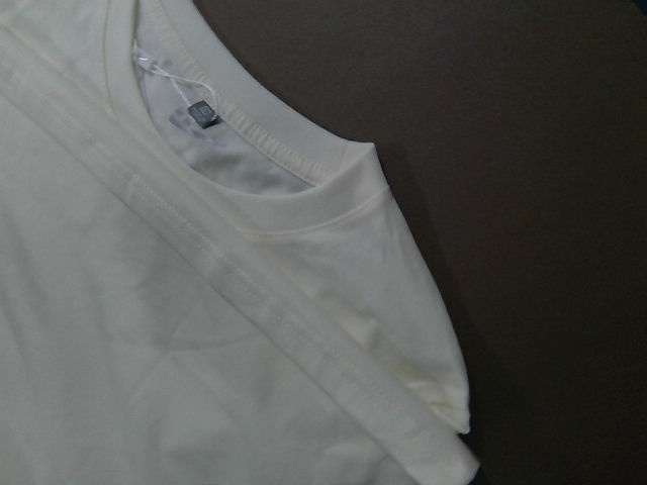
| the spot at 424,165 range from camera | 0.233 meters. |
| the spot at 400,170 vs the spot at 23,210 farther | The spot at 23,210. |
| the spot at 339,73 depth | 0.241 meters. |
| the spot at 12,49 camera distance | 0.287 meters. |
